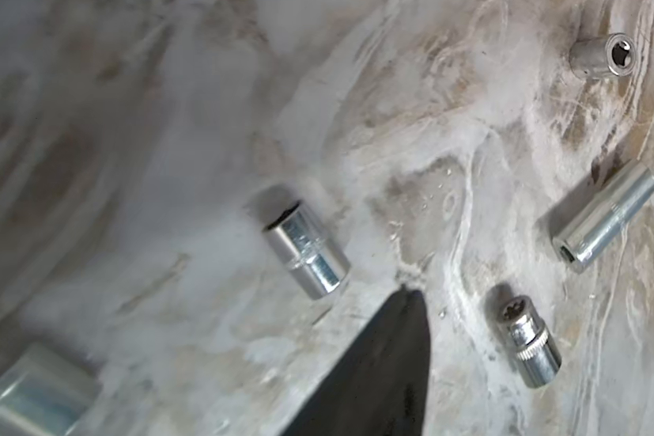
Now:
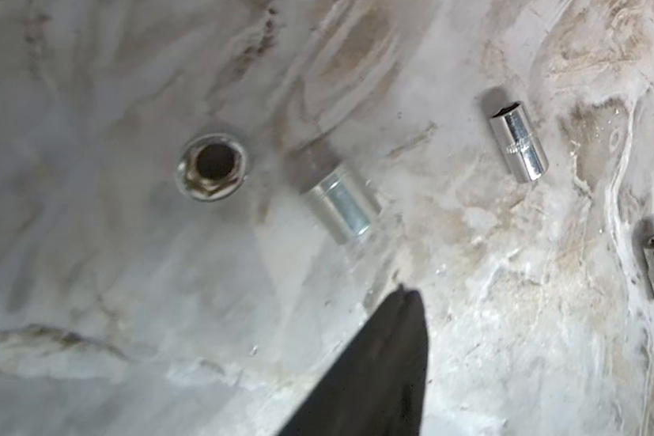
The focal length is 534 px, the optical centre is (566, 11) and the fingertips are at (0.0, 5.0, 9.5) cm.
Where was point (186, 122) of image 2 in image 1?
out of view
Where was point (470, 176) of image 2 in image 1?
[249, 303]
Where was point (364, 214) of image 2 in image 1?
[71, 405]
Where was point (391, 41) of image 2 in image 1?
[103, 167]
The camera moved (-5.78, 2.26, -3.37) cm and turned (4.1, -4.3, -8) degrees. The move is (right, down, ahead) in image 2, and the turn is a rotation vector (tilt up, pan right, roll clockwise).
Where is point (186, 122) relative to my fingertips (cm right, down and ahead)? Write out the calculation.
Same point in image 1: out of view, so can't triangulate
Depth by eye ≈ 15.1 cm
Right of the camera ≈ -10.7 cm
Down from the camera ≈ 2.9 cm
From the fingertips = (right, down, depth) − fingertips = (-10.7, 2.9, 15.1) − (0.0, 5.0, 9.5) = (-10.7, -2.1, 5.6) cm
Would closing now pinch that exact spot? no
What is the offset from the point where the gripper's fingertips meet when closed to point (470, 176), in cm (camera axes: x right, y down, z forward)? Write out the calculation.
Same point in image 1: (249, 303)
Lens distortion: small
With the camera's turn undone = (249, 303) rotated by (-4.1, 4.3, 8) degrees = (251, 295)
Shift in x = 251 − 470 = -219 px
Pixels from centre = 251 − 566 = -315 px
Depth = (focal length × move right − pixels from centre × move ahead) ÷ shift = (534 × (-5.78) − (-315) × (-3.37)) ÷ (-219) = (-3086.52 − 1061.55) ÷ (-219) = -4148.07 ÷ (-219) = 18.9 cm
Right of the camera ≈ -3.4 cm
Down from the camera ≈ 5.4 cm
From the fingertips = (right, down, depth) − fingertips = (-3.4, 5.4, 18.9) − (0.0, 5.0, 9.5) = (-3.4, 0.4, 9.4) cm
Would closing now pinch that exact spot? no
